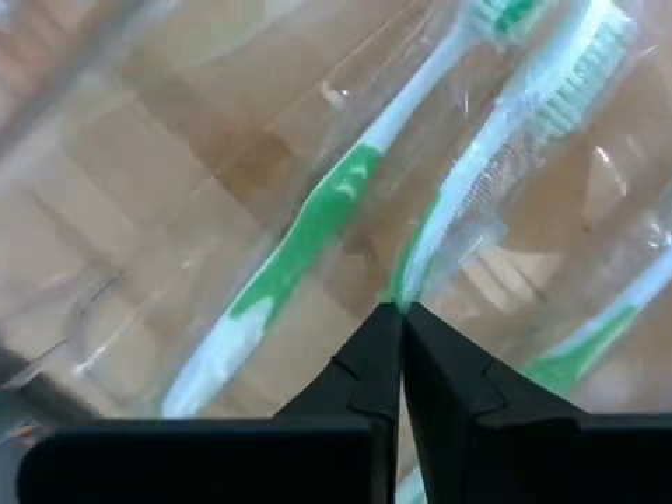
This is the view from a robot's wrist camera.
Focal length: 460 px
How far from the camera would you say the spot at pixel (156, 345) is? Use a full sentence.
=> Measured from the camera, the spot at pixel (156, 345) is 15.3 cm away.
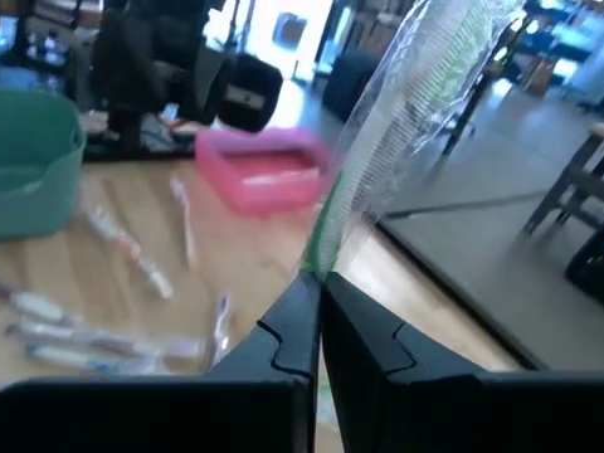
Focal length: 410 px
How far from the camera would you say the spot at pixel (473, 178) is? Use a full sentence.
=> Measured from the camera, the spot at pixel (473, 178) is 354.6 cm away.
